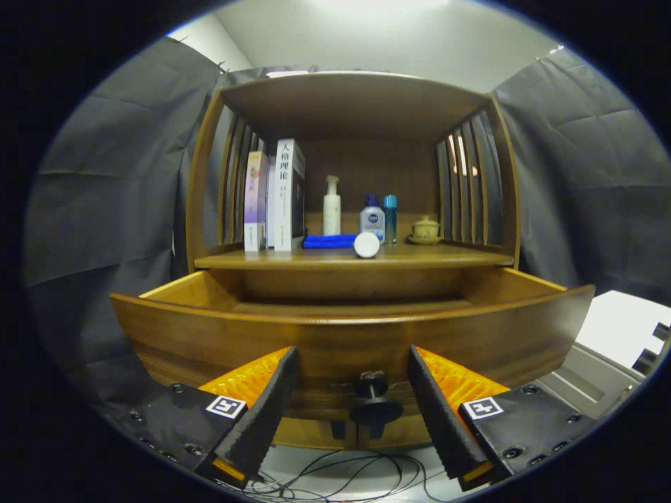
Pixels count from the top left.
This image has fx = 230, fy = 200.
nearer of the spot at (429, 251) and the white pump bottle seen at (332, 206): The spot at (429, 251)
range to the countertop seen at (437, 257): 0.327 m
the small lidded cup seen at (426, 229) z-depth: 0.535 m
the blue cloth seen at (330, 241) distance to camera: 0.488 m
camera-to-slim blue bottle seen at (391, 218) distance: 0.552 m
